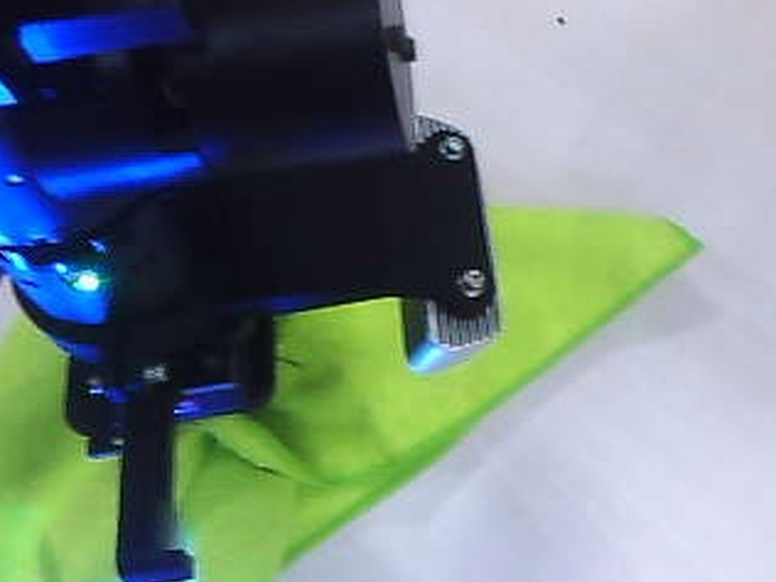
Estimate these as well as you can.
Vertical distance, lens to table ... 400 mm
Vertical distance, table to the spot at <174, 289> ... 132 mm
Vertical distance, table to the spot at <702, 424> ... 0 mm
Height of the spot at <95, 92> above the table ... 213 mm
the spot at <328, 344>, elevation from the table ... 17 mm
